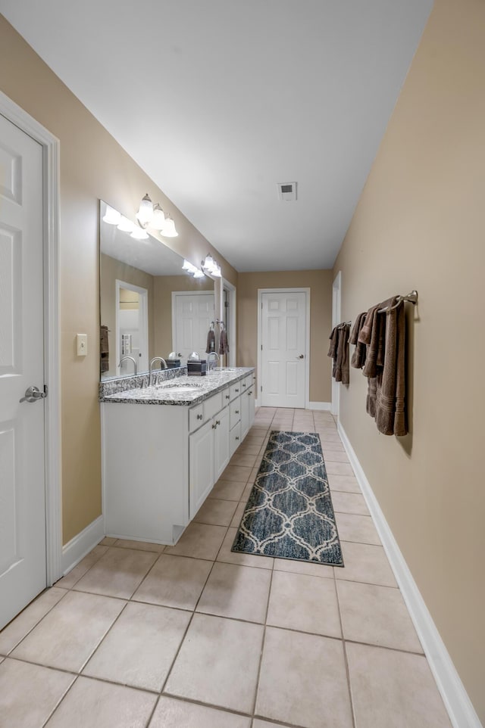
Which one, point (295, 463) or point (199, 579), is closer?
point (199, 579)

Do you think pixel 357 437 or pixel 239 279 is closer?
pixel 357 437

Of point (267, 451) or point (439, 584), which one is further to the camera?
point (267, 451)

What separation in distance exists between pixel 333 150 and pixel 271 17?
1002 millimetres

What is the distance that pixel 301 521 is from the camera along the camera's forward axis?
2062 millimetres

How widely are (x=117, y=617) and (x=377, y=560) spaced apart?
125 cm

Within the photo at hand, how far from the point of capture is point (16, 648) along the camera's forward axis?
1207mm

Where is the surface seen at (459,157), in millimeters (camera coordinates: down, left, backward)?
(-646, -677, -1030)

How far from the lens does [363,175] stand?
2.43 meters

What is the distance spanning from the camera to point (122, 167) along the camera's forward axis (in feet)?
6.77

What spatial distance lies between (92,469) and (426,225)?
1.98 meters

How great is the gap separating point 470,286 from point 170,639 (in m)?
1.60

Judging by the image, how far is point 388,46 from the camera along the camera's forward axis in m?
1.37

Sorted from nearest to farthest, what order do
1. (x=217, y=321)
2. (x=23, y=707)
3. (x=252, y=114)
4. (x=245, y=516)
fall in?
(x=23, y=707), (x=252, y=114), (x=245, y=516), (x=217, y=321)

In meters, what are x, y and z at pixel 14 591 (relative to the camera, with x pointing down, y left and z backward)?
(0.93, 0.93, -1.35)

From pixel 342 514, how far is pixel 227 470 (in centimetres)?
108

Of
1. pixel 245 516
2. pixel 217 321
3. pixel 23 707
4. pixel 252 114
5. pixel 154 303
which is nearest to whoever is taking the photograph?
pixel 23 707

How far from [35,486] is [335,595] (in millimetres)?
1413

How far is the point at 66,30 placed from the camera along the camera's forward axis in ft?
4.30

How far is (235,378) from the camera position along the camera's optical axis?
2.97 meters

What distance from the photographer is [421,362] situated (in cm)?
134

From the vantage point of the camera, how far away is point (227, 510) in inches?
87.2

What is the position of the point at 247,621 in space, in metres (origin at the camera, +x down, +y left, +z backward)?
(1.04, -0.02, -1.33)
